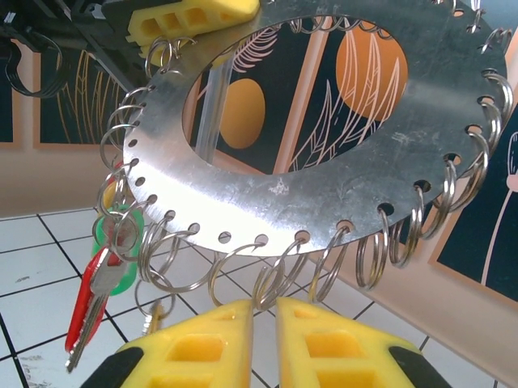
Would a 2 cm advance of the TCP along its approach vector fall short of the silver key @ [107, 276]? yep
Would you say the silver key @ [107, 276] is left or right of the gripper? left
